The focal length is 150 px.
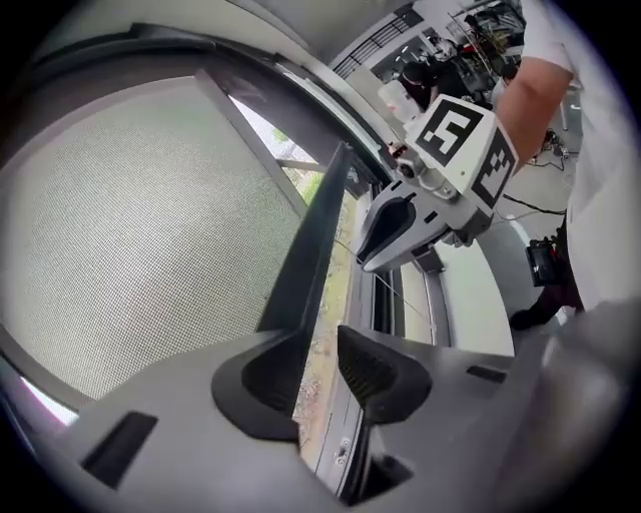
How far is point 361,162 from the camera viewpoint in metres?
0.443

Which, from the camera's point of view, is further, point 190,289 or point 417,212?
point 190,289

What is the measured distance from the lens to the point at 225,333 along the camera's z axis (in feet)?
0.979

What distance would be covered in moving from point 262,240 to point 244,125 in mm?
407

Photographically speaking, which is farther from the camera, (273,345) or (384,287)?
(384,287)

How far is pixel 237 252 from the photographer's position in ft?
1.222

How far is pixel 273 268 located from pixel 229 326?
0.214 metres

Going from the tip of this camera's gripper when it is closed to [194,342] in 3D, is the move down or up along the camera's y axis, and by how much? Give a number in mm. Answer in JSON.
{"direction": "down", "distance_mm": 130}

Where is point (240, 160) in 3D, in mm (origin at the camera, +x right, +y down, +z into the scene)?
(-256, -306, 413)

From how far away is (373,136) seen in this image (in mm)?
1680

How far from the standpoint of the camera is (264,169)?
499 millimetres

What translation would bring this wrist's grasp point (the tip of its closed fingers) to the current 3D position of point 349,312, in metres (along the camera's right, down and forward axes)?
(0.052, 0.065, 0.185)

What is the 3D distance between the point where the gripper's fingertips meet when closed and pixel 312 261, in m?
0.062

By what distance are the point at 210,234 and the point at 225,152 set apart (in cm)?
27.1

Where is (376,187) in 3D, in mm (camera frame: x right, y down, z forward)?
(186, -220, 456)

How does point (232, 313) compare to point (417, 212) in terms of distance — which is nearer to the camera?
point (417, 212)

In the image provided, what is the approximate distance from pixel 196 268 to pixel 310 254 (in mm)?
293

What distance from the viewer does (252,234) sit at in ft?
1.386

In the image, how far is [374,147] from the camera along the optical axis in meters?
1.694

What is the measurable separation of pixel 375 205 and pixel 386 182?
1.285 ft

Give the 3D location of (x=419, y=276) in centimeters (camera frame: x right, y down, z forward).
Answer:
(58.4, 12.6, 78.8)

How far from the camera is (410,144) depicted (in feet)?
0.378

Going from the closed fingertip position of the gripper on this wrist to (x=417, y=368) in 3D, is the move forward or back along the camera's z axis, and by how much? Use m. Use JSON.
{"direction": "back", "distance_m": 0.065}

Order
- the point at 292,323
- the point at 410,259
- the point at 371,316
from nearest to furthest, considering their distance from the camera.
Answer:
the point at 292,323
the point at 410,259
the point at 371,316

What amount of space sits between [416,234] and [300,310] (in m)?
0.128

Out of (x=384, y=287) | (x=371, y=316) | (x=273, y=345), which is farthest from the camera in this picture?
(x=384, y=287)

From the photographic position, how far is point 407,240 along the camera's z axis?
13.6cm
